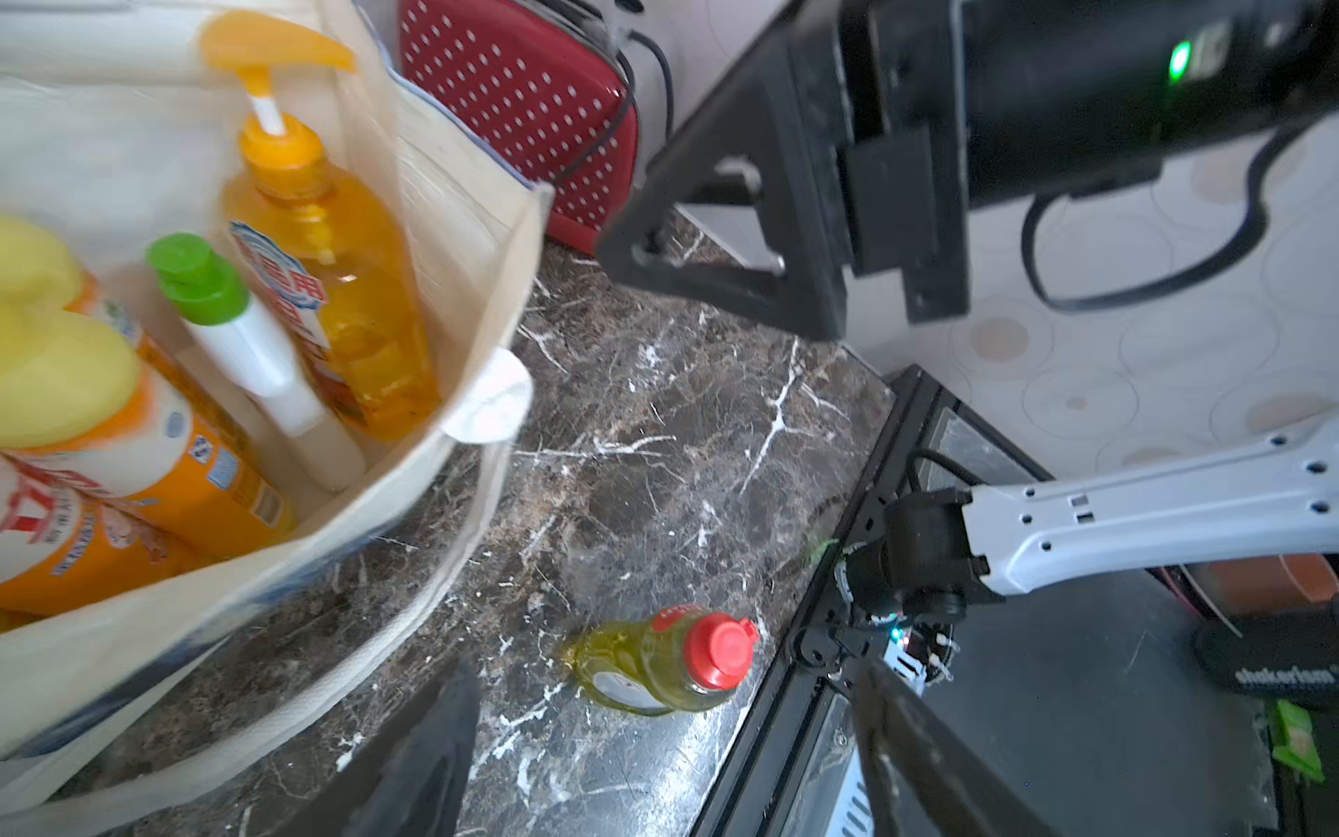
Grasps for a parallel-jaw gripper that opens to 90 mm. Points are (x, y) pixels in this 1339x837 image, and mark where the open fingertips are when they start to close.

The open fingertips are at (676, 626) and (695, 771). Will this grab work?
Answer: No

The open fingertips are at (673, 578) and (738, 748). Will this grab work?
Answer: Yes

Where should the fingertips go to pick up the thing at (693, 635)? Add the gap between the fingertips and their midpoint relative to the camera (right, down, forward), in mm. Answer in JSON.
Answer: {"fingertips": [[686, 753], [697, 566]], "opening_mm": 77, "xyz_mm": [14, 106, 227]}

